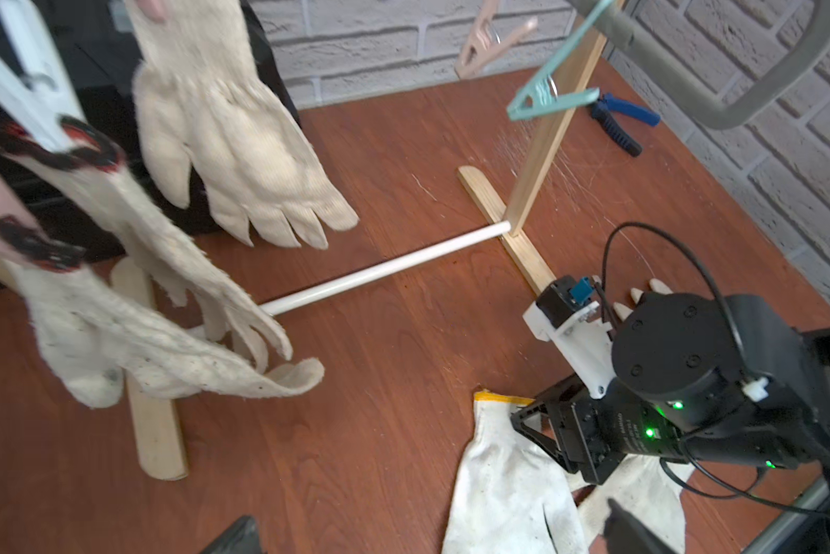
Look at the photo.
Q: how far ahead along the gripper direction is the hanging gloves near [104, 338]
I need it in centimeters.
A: 11
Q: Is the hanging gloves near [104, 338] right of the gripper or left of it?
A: left
